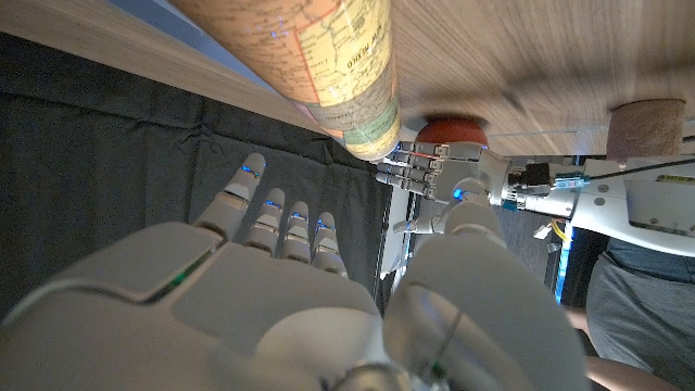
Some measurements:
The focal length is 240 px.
For the log: distance between the map at (314, 54) and point (403, 112)? Give it in meters.
=> Around 0.372 m
what is distance between point (293, 79) and point (301, 139)
Give it in meters.
=> Around 0.663 m
Distance of point (301, 139) from the lens? Give it in meters.
=> Around 0.781 m
Compared with point (466, 85), is the map at (314, 54) closer to the camera?
=> Yes
